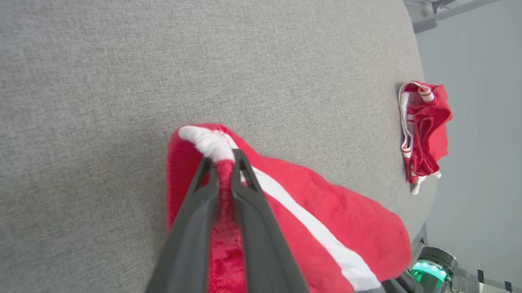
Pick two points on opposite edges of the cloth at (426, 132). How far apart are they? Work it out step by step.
Real size ≈ 13.7 cm
Endpoints: (423, 83), (429, 175)
Apparent size = √((429 − 423)² + (175 − 83)²) = 92 px
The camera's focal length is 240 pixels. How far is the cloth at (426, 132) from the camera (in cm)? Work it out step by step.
Distance from the camera = focal length × real size / apparent size = 240 × 13.7 / 92 = 35.7 cm
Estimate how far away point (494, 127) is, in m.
0.71
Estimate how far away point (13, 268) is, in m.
0.11
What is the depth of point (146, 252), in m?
0.14
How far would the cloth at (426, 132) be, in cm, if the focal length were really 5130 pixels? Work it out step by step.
Distance from the camera = focal length × real size / apparent size = 5130 × 13.7 / 92 = 763.9 cm
